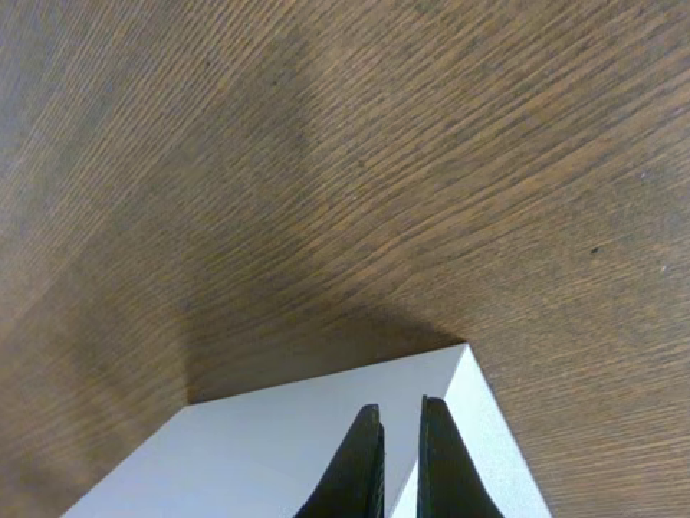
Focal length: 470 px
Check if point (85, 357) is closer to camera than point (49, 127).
No.

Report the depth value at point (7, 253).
31.9 cm.

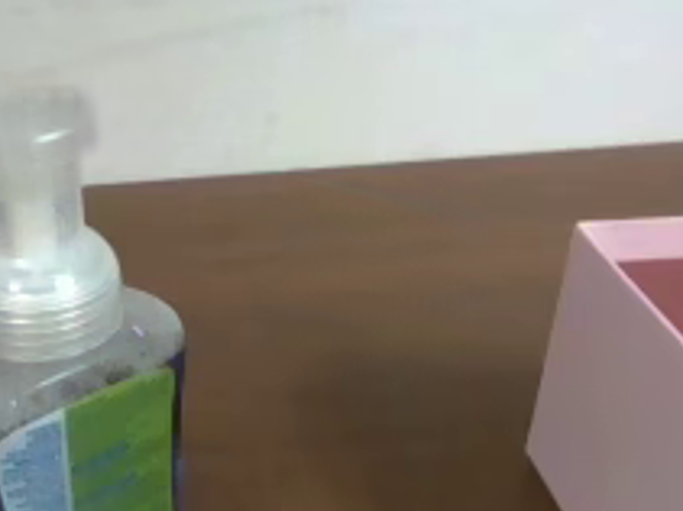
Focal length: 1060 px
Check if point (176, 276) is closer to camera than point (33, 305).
No.

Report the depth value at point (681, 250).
37.4 cm.

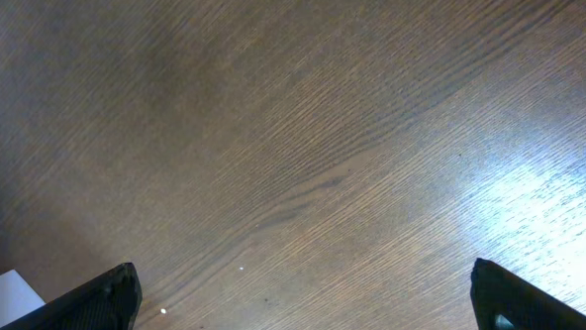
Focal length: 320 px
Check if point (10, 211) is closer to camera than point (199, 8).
No.

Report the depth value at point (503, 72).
23.9 cm.

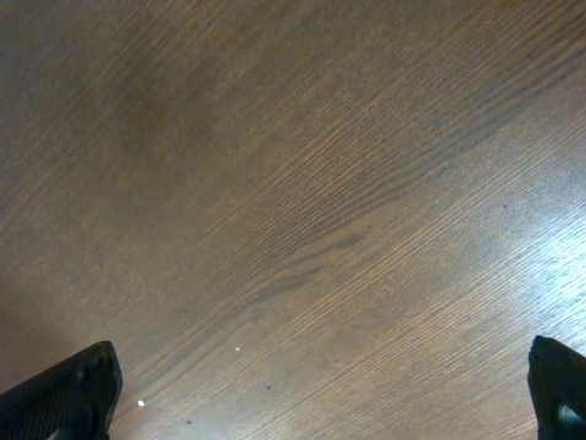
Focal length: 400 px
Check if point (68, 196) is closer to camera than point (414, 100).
No.

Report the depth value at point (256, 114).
26.5 cm.

